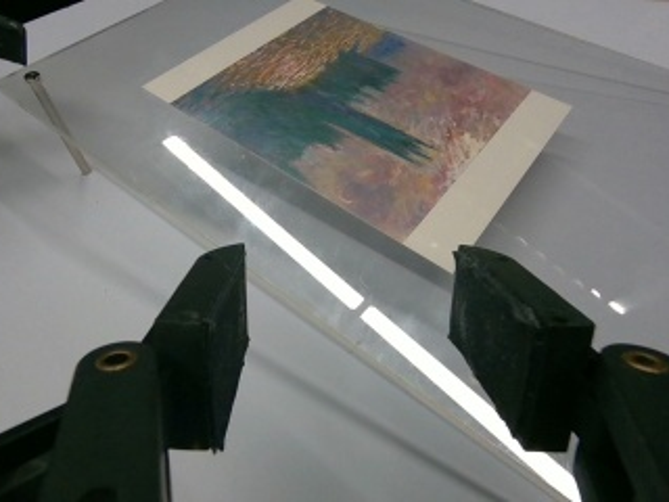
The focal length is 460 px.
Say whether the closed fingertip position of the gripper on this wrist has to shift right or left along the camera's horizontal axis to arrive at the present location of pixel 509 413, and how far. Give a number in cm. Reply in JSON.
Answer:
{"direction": "right", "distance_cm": 2.7}

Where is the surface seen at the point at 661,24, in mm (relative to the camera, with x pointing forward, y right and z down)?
(344, 239, -167)

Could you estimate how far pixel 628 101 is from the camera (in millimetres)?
288

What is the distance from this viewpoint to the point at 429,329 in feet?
0.624

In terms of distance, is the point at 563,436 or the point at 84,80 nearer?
the point at 563,436

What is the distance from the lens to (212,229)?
9.44 inches

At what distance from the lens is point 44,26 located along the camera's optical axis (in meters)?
0.472

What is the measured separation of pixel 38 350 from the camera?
0.638 ft

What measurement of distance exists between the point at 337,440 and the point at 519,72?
0.280 meters

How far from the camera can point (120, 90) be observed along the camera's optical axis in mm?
354

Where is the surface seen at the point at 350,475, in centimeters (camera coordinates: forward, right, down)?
(15.4, 0.5, 7.6)

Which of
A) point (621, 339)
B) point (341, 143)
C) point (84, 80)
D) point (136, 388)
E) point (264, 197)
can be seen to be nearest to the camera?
point (136, 388)

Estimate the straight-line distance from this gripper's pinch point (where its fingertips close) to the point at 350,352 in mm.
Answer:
80

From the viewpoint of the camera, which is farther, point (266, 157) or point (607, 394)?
point (266, 157)

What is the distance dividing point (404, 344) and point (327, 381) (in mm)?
35

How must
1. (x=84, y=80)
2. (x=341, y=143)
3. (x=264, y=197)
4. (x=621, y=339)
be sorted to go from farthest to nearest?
(x=84, y=80) > (x=264, y=197) > (x=341, y=143) > (x=621, y=339)

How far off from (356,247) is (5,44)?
0.249 meters

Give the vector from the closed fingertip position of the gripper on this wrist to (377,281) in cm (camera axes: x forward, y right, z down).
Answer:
(9.6, 1.6, 0.7)

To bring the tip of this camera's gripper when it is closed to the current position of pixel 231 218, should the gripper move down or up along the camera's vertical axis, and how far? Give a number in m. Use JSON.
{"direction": "up", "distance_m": 0.024}

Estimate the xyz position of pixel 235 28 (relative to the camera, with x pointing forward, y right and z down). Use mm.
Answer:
(418, -93, -208)

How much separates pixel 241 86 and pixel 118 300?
0.405ft

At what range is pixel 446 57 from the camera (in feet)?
0.840

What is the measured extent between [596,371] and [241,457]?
0.128m

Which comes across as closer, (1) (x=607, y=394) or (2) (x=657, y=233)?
(1) (x=607, y=394)

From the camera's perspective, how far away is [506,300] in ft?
0.265

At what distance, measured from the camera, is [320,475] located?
0.505 feet
